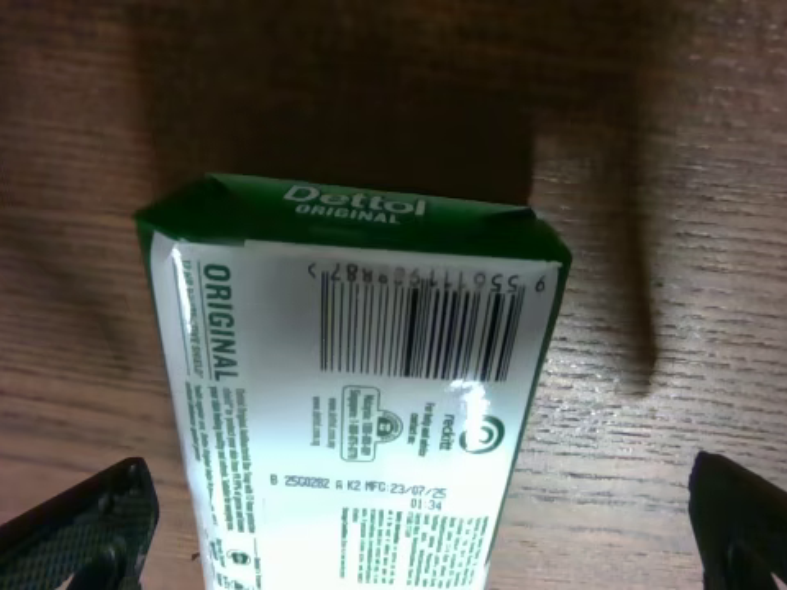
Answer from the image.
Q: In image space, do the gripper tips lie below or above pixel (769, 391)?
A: below
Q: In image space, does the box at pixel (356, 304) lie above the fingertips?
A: yes
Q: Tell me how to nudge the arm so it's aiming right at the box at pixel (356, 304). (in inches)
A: left: 0.2 inches; up: 1.7 inches
